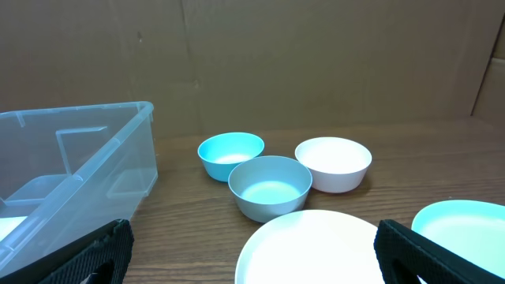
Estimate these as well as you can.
Hey, is the small blue bowl at (230, 148) within 0.94m of your fingertips right now? Reply YES or NO. YES
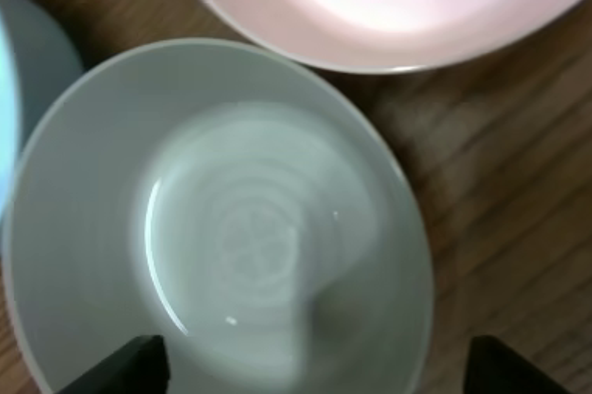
Hey, is the white bowl at (213, 222) within 0.16m of your fingertips right now? Reply YES or NO. YES
